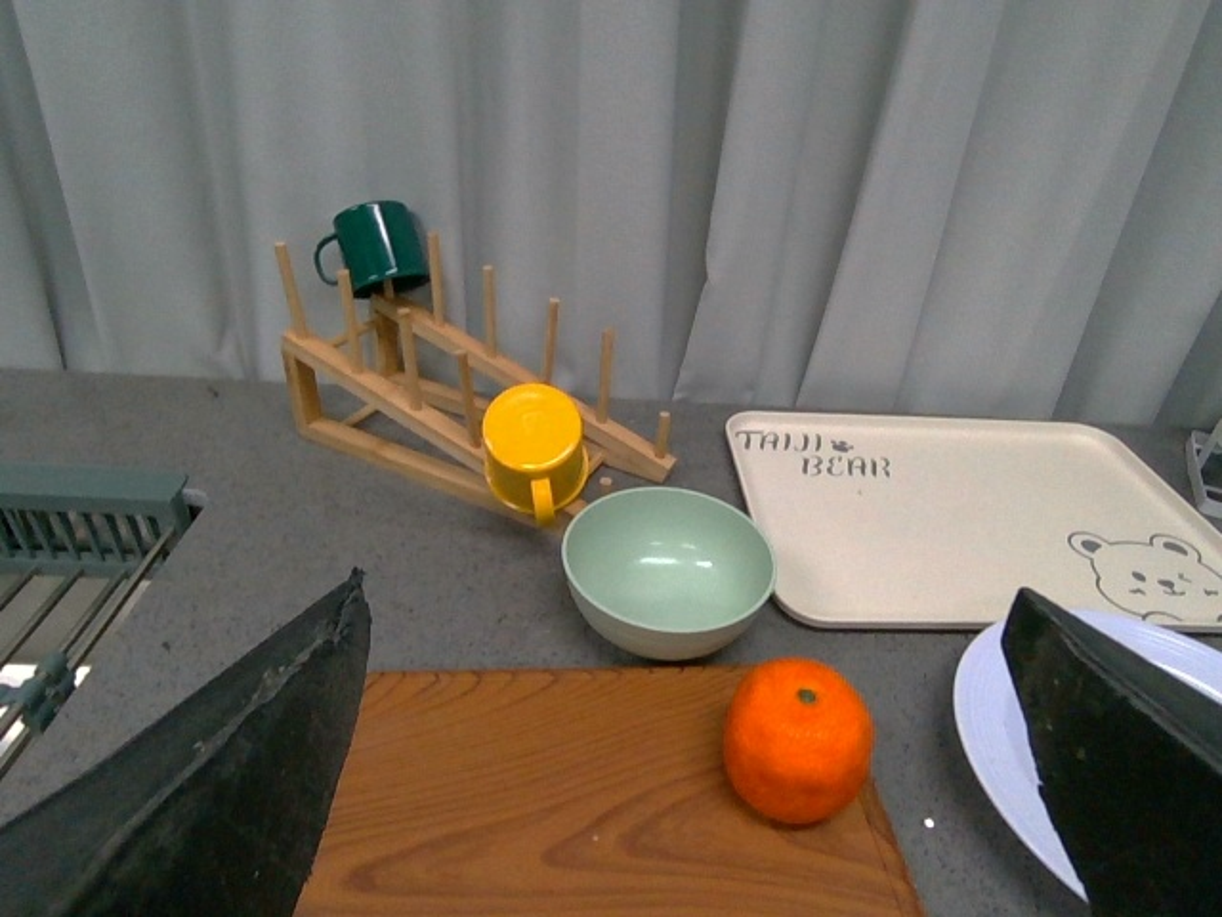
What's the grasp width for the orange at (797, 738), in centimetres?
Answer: About 7.1 cm
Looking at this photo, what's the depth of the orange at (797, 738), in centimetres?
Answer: About 35.2 cm
